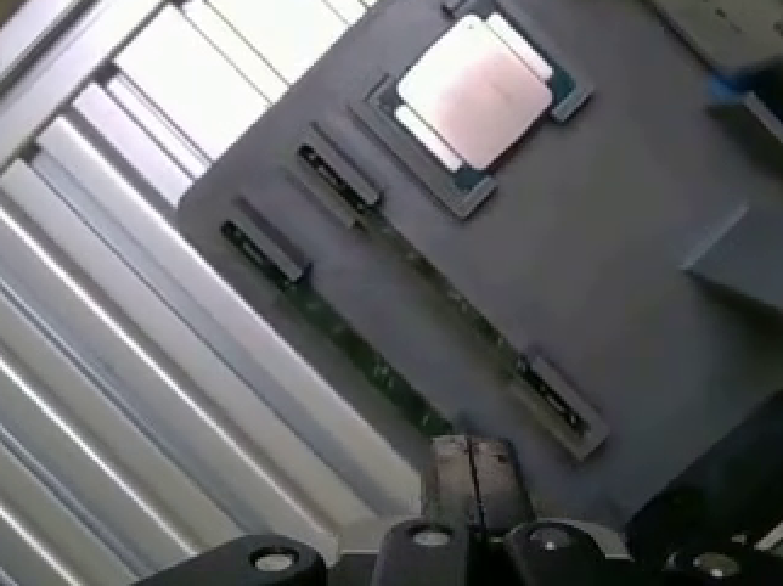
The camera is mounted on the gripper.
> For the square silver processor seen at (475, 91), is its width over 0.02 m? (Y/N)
Y
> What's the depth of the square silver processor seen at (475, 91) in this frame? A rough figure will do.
0.32 m
